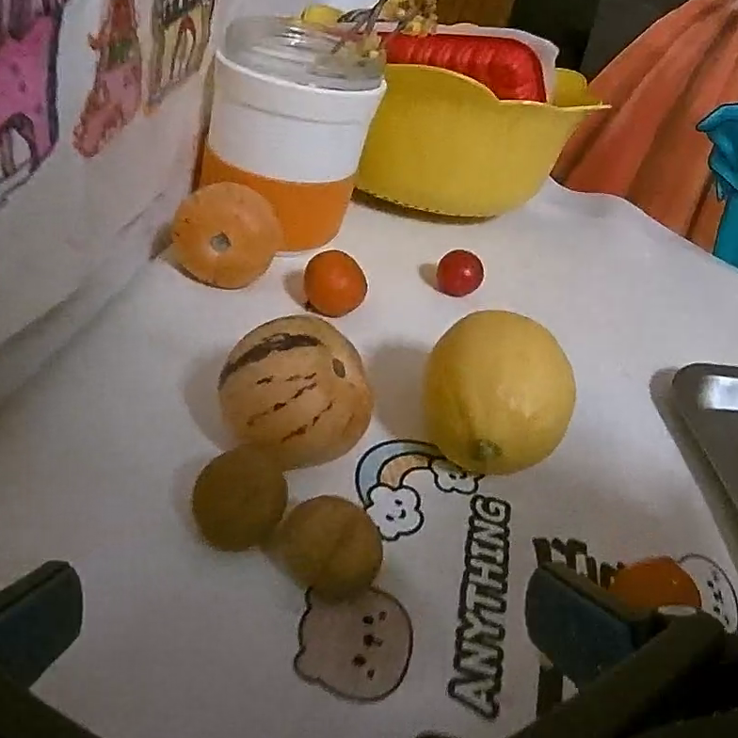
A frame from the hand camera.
Q: Which has the narrower real-world width, the striped tan melon seen at column 295, row 394 or the small brown round fruit seen at column 242, row 488?
A: small brown round fruit
Q: What 3D move in camera directions (left/right, up/down, forward/back) takes the small brown round fruit seen at column 242, row 488 to the position of the striped tan melon seen at column 295, row 394? Use cm. Count right and down and forward as positive.
A: [1.5, -2.6, 1.2]
Q: Looking at the large lemon seen at column 498, row 381, would the yellow bowl seen at column 446, row 148 have to come closer to the camera or go farther from it to end up there?
A: closer
Q: With the small orange tomato seen at column 331, row 280 as reference, answer right or left: where is the yellow bowl seen at column 446, row 148 in the image?
A: right
Q: The small orange tomato seen at column 331, row 280 is the target. Does the striped tan melon seen at column 295, row 394 need to go farther from the camera or closer to it to reach it? Answer with one word.
A: farther
Q: For moving the small orange tomato seen at column 331, row 280 to the yellow bowl seen at column 446, row 148, state the direction in the image: up or down.
A: up
Q: If the robot picked up the large lemon seen at column 498, row 381, which horizontal direction would it need to carry it to reach the striped tan melon seen at column 295, row 394?
A: left
Q: in the photo, does the large lemon seen at column 498, row 381 have to go down or up to get to the yellow bowl seen at column 446, row 148?
A: up
